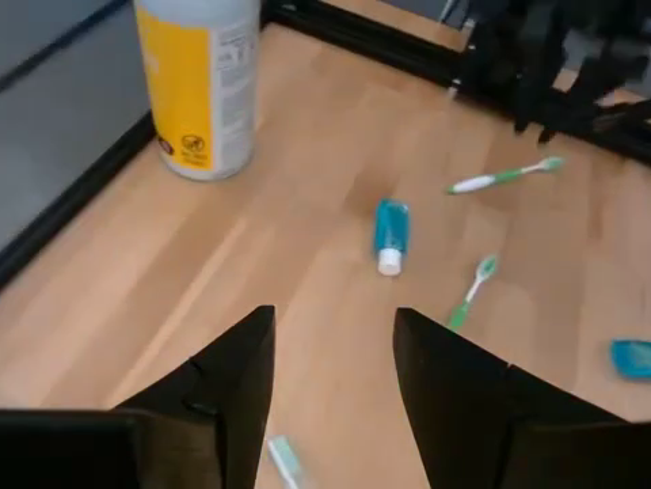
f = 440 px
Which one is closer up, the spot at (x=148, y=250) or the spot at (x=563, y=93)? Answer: The spot at (x=148, y=250), I think.
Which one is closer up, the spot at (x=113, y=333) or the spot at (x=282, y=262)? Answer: The spot at (x=113, y=333), I think.
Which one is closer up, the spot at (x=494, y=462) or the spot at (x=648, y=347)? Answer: The spot at (x=494, y=462), I think.
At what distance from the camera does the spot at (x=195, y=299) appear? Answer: It's 0.414 m away.
